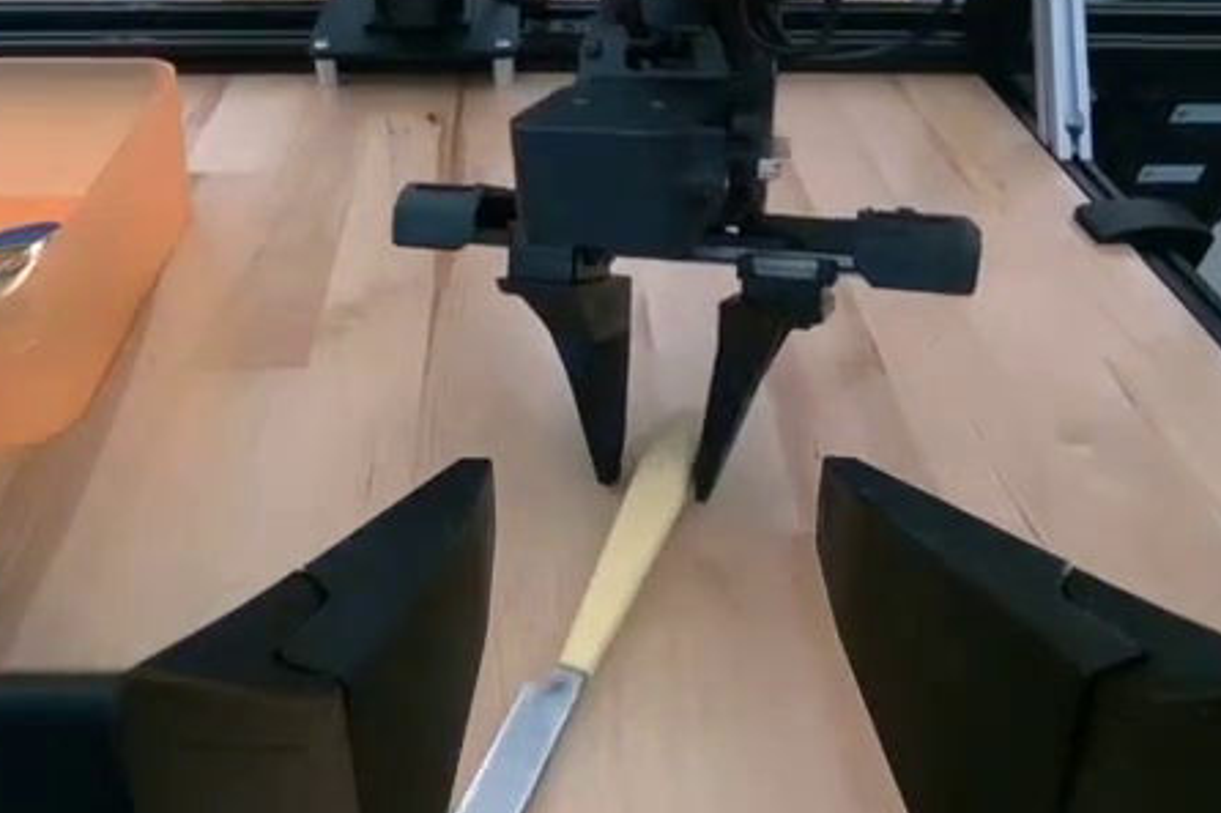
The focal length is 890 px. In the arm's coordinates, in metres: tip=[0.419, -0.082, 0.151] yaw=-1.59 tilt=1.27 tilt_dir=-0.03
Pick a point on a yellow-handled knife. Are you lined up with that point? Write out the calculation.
Yellow-handled knife: pixel (614, 568)
Where the gripper would land if lowered vertically: below the image
Gap right in the image ≈ 0.005 m
Gap up in the image ≈ 0.105 m
Image right, in the arm's axes = (cos(yaw), sin(yaw)) = (cos(-1.59), sin(-1.59)) = (-0.019, -1.000)
Image up, in the arm's axes = (-sin(yaw), cos(yaw)) = (1.000, -0.019)
Move = gap right * image right + gap up * image up = 0.005 * (-0.019, -1.000) + 0.105 * (1.000, -0.019) = (0.105, -0.007) m
Target = tip + move = (0.419, -0.082) + (0.105, -0.007) = (0.524, -0.089) m
Length of the move = sqrt(0.105^2 + (-0.007)^2) = 0.105 m
Lined up (within 0.02 m)? 0.105 >= 0.02, so no
